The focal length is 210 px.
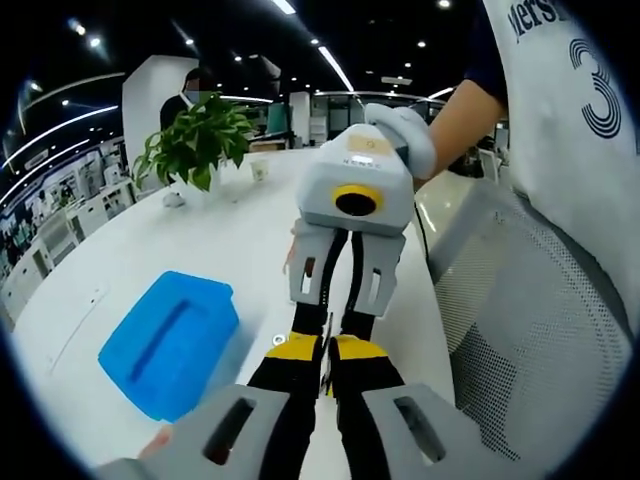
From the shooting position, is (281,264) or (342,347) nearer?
(342,347)

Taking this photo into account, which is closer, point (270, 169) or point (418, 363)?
point (418, 363)

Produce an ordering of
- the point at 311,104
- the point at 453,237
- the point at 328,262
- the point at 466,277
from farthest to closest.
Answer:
the point at 311,104
the point at 453,237
the point at 466,277
the point at 328,262

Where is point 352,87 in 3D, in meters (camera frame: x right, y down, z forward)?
(0.838, -4.298, 4.765)

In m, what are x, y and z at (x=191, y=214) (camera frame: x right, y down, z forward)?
(-0.389, -0.074, 0.532)

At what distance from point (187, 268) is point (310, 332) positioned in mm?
295

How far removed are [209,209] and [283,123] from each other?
1.338 metres

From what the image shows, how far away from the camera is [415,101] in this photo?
4.544 m

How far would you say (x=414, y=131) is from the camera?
0.105 meters

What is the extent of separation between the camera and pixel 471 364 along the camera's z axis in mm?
165

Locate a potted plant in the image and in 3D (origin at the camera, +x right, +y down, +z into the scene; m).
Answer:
[199,134], at (-0.310, -0.265, 0.414)

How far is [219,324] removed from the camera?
184 millimetres

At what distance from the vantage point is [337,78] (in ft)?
14.387

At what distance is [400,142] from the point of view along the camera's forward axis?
0.110 metres

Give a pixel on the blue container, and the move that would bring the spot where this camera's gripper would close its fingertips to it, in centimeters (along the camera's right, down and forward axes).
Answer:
[171, 341], offset (-19.1, 6.8, 7.2)

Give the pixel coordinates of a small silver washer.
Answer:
(280, 341)

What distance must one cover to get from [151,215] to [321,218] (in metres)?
0.755

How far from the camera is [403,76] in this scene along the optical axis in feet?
12.514

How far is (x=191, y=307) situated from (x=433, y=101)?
6675mm

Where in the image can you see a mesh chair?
(519, 300)

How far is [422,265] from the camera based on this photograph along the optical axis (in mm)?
305
